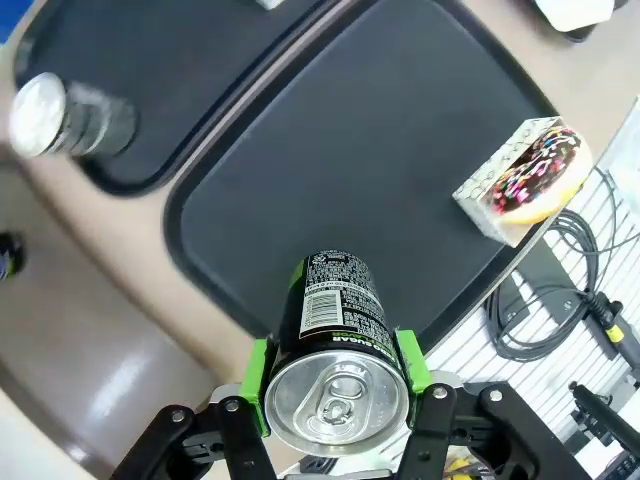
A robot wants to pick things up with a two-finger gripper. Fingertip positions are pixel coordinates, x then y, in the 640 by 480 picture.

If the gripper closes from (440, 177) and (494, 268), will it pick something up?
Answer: No

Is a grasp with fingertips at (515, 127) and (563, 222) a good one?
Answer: Yes

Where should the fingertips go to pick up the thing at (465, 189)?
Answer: [[516, 126], [568, 216]]

